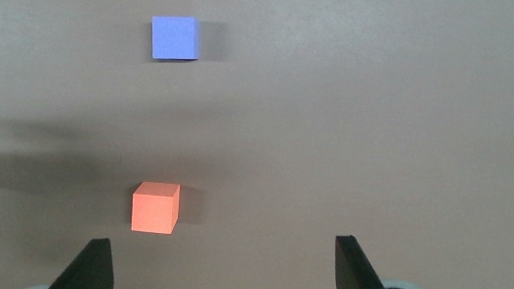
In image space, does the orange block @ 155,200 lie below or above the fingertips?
In the picture, the orange block @ 155,200 is above the fingertips.
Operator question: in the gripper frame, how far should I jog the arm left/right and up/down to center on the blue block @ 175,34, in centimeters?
To center the blue block @ 175,34 on the tool axis, the gripper moves 9.0 cm to the left and 11.6 cm up.
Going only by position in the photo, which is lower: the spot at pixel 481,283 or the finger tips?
In the photo, the spot at pixel 481,283 appears lower than the finger tips.
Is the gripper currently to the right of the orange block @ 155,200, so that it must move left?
Yes.
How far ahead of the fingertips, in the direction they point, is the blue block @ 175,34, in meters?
Roughly 0.390 m ahead of the tips.
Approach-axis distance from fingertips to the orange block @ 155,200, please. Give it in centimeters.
39.9 cm or so.
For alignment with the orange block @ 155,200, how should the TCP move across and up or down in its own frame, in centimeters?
Go 12.7 cm to the left and 13.0 cm down.
